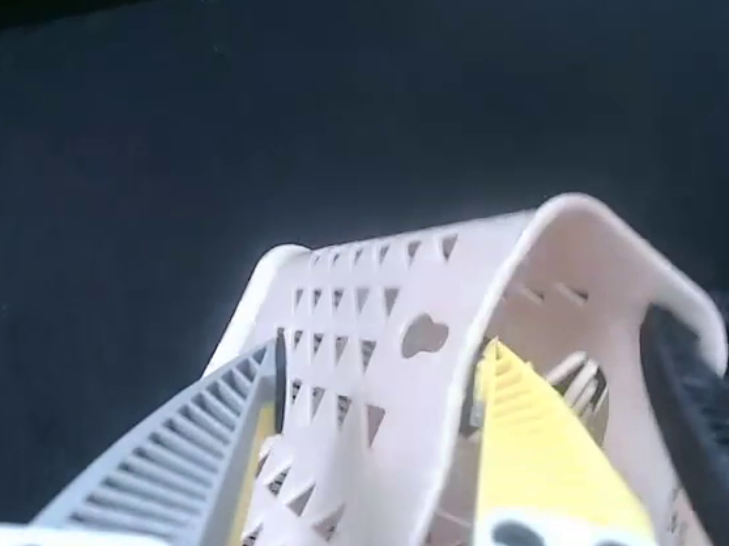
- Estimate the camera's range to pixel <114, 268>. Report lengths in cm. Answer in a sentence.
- Relative to the camera, pixel <114, 268> sits at a depth of 29 cm.
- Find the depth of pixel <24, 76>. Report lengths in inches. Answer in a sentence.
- The range from the camera to pixel <24, 76> is 12 in.
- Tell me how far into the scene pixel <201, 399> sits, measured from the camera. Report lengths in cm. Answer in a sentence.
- Pixel <201, 399> is at a depth of 11 cm.
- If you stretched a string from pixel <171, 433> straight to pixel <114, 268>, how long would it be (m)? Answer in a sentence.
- The real-world distance between pixel <171, 433> and pixel <114, 268> is approximately 0.22 m.
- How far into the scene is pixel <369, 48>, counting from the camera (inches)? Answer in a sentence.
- Pixel <369, 48> has a depth from the camera of 13 in.
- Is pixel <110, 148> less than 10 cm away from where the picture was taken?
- no
